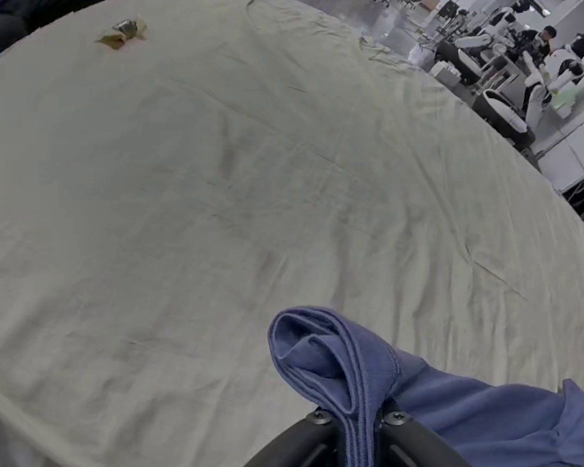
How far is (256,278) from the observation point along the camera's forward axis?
242mm

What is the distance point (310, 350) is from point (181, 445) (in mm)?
138

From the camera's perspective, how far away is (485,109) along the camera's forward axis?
7.300 feet

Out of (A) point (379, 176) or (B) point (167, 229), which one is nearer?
(B) point (167, 229)

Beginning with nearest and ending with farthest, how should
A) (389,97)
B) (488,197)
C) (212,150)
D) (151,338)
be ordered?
(151,338) → (212,150) → (488,197) → (389,97)

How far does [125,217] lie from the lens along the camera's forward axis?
9.15 inches

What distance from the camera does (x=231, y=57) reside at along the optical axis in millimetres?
426

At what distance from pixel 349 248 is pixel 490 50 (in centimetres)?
431.6

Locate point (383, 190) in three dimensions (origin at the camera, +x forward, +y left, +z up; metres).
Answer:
(0.364, -0.119, 0.059)

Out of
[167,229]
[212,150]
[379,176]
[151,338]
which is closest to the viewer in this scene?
[151,338]

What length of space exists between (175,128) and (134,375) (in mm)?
251

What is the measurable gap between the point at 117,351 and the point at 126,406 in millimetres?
39

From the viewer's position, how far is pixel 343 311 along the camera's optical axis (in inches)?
9.82

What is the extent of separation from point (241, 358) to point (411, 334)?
0.557 feet

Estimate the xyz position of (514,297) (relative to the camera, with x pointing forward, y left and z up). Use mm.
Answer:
(355, -354, -96)

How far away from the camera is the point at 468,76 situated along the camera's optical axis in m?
2.902

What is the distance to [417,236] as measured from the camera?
33.9 cm

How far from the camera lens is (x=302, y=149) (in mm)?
353

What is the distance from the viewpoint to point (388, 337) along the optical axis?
0.248m

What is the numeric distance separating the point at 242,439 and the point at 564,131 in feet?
13.697

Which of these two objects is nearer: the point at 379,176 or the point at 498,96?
the point at 379,176

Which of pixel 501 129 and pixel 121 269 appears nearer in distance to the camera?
pixel 121 269

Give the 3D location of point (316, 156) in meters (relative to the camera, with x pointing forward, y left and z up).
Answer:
(0.354, -0.028, 0.097)
